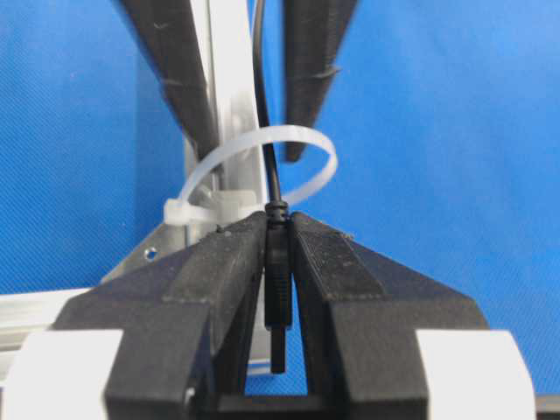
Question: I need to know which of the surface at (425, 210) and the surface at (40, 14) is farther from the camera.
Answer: surface at (40, 14)

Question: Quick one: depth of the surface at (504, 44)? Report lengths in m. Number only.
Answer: 0.278

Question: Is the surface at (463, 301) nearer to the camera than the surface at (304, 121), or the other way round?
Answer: surface at (463, 301)

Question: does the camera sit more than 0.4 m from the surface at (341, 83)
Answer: No

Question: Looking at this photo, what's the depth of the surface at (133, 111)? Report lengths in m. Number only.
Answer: 0.246

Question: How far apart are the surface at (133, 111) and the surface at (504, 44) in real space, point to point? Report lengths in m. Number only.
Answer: 0.185

